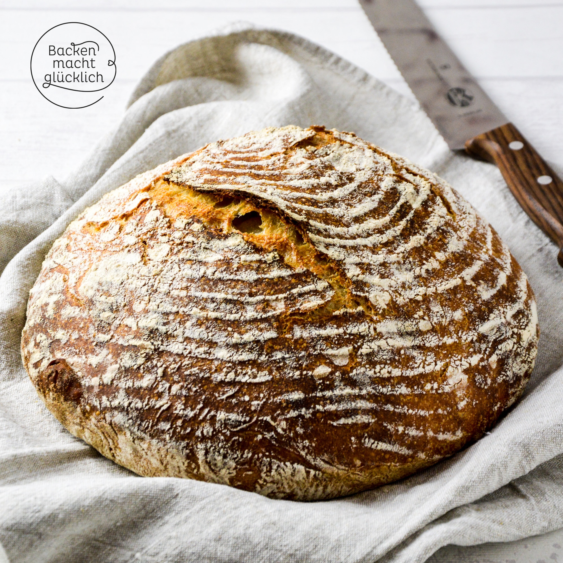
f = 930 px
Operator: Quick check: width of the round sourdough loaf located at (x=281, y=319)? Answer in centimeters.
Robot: 26
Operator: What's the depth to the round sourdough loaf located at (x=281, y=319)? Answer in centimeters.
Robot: 45
